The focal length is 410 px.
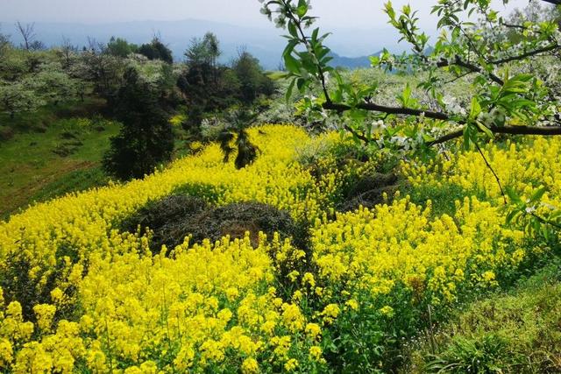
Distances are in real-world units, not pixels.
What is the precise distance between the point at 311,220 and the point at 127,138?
493 inches

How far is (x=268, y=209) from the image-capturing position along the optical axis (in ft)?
39.2

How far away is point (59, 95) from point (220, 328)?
182 feet

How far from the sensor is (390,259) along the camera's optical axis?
6621mm

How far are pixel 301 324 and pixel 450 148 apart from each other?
2625mm

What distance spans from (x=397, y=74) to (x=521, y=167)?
7717 mm

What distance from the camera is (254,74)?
56375mm

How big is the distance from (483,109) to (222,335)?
3.83 m

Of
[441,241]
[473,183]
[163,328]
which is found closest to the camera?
[163,328]

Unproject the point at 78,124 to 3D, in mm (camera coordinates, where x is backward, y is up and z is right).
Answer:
(-44875, 6819, -22137)

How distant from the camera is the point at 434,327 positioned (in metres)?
5.76

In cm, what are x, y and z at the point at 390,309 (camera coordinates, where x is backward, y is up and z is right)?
(-540, -162, 145)

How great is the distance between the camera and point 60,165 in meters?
33.0

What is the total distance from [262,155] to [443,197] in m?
11.5

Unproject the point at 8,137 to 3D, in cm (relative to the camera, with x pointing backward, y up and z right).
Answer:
(-3912, 477, -2600)

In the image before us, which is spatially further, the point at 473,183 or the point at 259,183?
the point at 259,183

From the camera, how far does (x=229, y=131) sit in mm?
23281

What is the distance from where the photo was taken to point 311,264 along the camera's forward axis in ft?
26.2

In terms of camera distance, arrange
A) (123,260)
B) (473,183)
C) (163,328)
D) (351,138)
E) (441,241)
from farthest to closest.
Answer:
(473,183)
(123,260)
(441,241)
(163,328)
(351,138)

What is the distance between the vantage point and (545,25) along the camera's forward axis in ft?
12.1

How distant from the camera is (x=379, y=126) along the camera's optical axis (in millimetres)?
2336

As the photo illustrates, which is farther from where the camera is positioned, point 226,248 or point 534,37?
point 226,248

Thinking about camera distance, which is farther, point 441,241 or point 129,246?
point 129,246
